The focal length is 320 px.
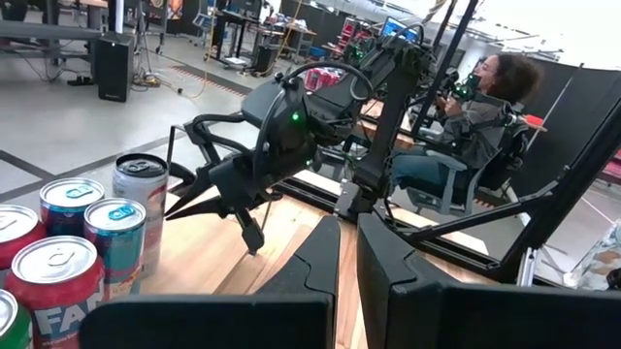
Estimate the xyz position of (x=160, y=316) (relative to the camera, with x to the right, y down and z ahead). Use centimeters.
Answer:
(-1.7, 1.6, 3.5)

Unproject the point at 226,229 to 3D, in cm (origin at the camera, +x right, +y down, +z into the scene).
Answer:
(-15.0, 9.1, 54.8)

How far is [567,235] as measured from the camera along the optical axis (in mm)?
3373

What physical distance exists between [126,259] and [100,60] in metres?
3.581

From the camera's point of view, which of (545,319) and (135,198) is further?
(135,198)

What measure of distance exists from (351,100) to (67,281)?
0.378m

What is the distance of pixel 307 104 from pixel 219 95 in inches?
171.72

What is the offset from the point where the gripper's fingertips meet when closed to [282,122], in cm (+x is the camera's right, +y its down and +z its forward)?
(-4.3, -8.0, 24.4)

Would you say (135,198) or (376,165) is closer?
(135,198)

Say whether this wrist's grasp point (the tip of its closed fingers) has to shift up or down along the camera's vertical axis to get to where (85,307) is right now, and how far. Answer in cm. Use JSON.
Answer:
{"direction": "down", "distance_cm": 9.1}

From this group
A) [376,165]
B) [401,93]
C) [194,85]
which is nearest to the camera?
[401,93]

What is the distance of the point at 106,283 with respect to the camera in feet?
0.987

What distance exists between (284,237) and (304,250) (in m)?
0.592

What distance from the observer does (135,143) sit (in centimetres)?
257.6

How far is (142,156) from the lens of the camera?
0.373 metres

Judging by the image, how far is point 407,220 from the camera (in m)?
0.851

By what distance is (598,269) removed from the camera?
2366 mm

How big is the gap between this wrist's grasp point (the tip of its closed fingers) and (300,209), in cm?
66.0

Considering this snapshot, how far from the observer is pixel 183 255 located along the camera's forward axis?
0.467m

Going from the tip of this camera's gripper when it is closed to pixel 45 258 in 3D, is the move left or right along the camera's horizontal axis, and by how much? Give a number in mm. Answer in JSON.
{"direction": "left", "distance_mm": 225}

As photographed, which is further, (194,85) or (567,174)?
(194,85)

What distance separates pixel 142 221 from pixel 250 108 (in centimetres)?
16.4

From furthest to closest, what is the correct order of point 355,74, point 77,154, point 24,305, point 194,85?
point 194,85 > point 77,154 > point 355,74 > point 24,305

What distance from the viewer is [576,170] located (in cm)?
61.4

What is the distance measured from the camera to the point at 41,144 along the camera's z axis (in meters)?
2.168

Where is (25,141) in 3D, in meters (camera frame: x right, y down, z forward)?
(-1.991, -0.250, 2.158)

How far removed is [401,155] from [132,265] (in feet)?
5.259
